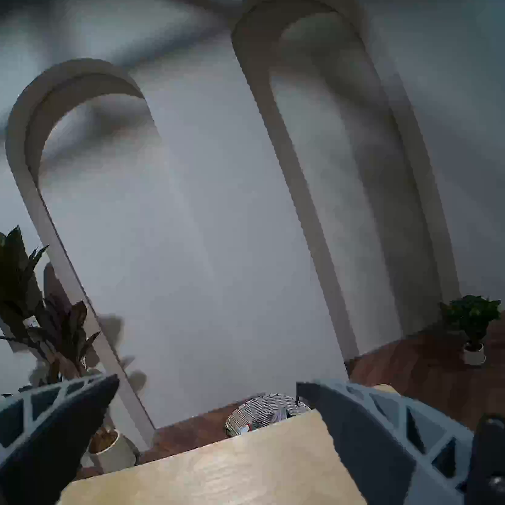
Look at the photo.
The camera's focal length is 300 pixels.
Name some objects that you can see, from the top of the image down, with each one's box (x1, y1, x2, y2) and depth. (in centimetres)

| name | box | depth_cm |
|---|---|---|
| small green potted plant | [447, 295, 500, 366] | 130.4 |
| striped woven basket | [225, 393, 311, 437] | 130.5 |

